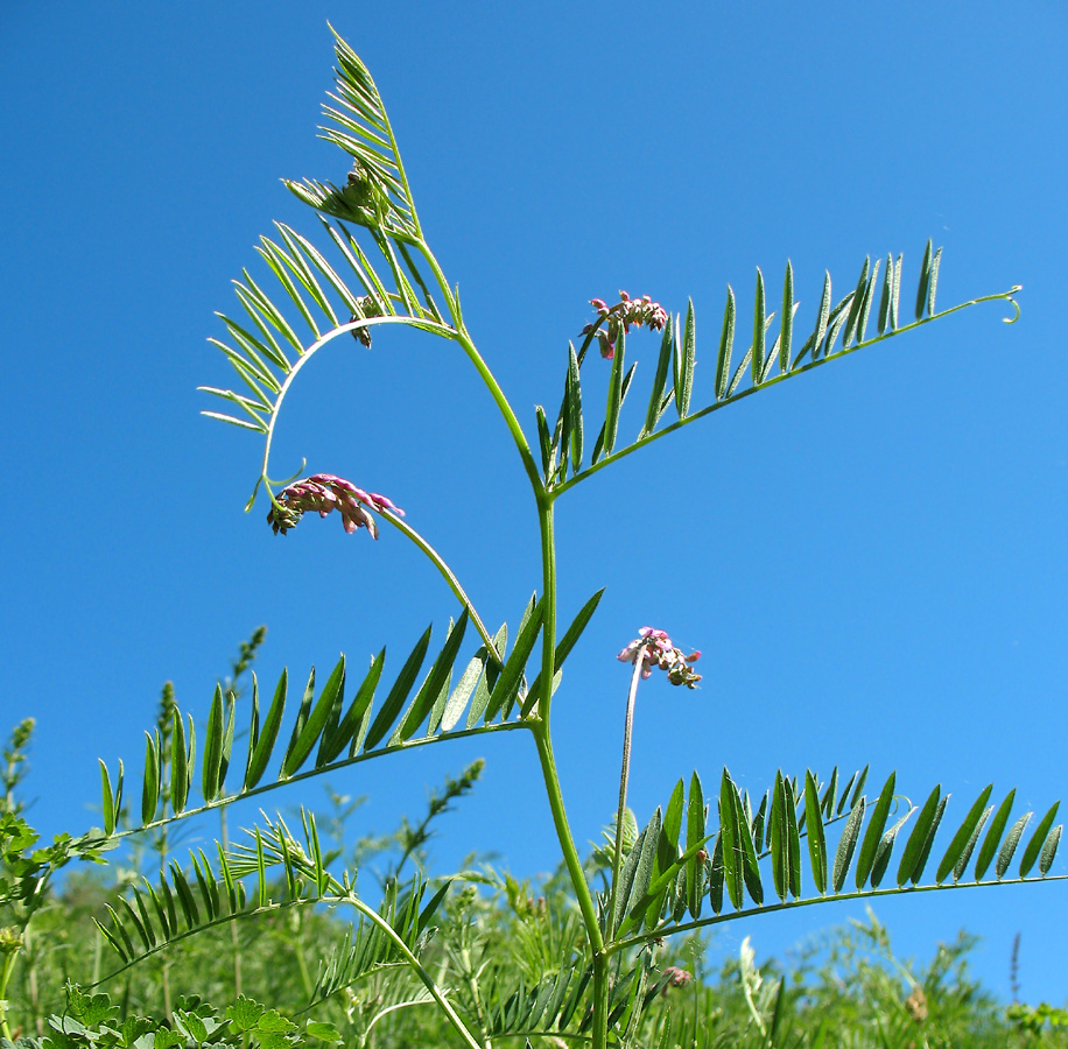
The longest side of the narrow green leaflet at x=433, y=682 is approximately 0.025 metres.
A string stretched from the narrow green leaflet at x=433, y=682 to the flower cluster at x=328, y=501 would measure 0.039 metres.
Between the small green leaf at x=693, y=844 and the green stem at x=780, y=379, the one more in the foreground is the small green leaf.
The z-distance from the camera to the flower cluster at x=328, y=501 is 0.196 metres.
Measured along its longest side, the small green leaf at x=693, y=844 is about 0.024 metres.
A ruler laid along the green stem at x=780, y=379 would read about 0.094 metres.
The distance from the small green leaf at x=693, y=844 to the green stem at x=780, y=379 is 0.088 metres.
